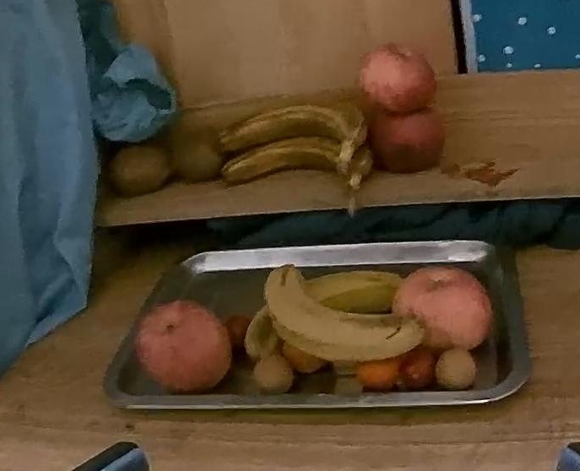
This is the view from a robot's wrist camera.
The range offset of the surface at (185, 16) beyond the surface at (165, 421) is 22 cm.
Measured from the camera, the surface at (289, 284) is 43 cm away.
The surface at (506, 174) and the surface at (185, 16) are 36 cm apart.
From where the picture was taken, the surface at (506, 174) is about 51 cm away.
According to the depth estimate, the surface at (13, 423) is 44 cm from the camera.
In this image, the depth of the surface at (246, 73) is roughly 64 cm.
